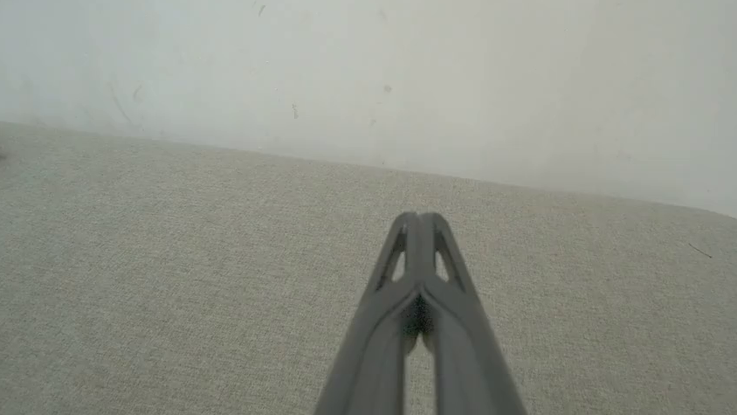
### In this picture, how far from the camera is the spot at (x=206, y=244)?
approx. 33.9 centimetres

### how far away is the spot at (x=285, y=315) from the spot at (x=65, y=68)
approx. 56.5 centimetres

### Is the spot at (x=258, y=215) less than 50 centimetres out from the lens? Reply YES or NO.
YES

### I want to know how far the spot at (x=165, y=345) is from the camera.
approx. 26.8 centimetres

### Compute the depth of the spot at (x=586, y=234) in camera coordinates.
approx. 36.0 centimetres

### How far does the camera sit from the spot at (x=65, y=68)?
approx. 62.4 centimetres

